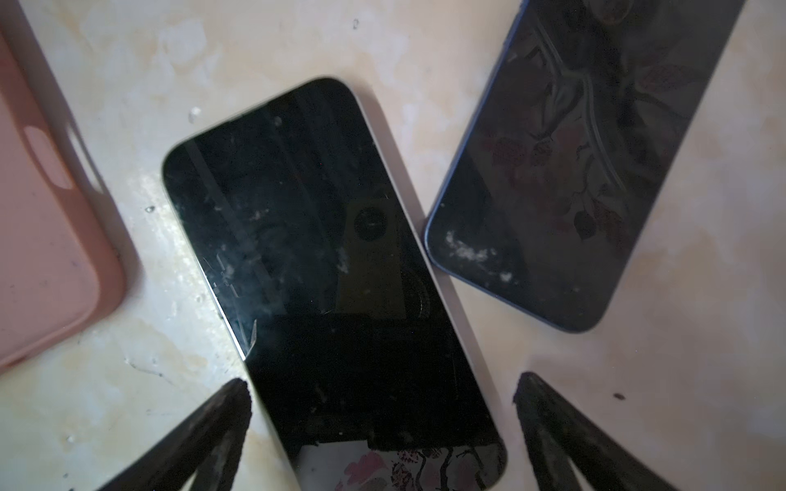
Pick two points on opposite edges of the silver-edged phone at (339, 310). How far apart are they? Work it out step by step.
True size ≈ 7.1 cm
Edge pixels: (239, 355), (429, 271)
Size in pixels = √((429 - 239)² + (355 - 271)²) = 208 px
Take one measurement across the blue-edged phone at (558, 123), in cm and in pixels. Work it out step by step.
True size ≈ 7.3 cm
Edge pixels: (486, 91), (668, 172)
Size in pixels = √((668 - 486)² + (172 - 91)²) = 199 px
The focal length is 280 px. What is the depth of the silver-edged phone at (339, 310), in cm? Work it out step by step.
Distance from the camera = focal length × true size / size in pixels = 280 × 7.1 / 208 = 9.6 cm
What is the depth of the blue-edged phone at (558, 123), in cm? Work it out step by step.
Distance from the camera = focal length × true size / size in pixels = 280 × 7.3 / 199 = 10.3 cm
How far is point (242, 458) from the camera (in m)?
0.10
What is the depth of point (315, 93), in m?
0.10
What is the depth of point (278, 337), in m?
0.10
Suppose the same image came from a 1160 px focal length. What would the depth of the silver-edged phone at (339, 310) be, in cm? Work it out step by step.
Distance from the camera = focal length × true size / size in pixels = 1160 × 7.1 / 208 = 39.6 cm
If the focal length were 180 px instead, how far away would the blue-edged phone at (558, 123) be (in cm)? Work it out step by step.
Distance from the camera = focal length × true size / size in pixels = 180 × 7.3 / 199 = 6.6 cm
